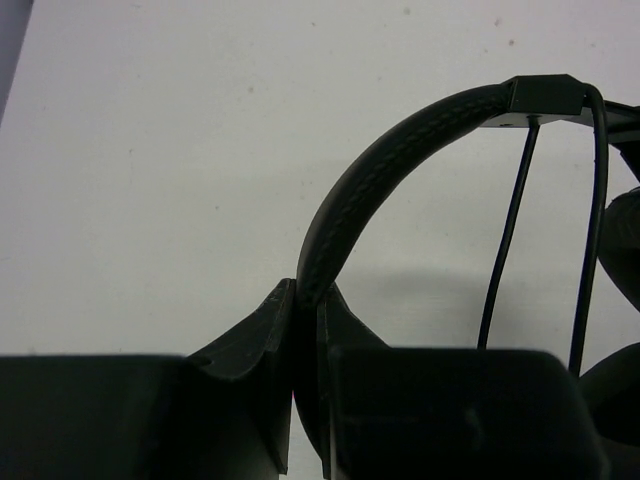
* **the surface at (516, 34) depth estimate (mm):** 372
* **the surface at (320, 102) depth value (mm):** 388
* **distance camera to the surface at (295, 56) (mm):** 406
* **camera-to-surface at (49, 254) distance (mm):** 396
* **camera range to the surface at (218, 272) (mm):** 362
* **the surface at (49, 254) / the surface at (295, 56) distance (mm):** 326
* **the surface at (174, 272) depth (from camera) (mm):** 369
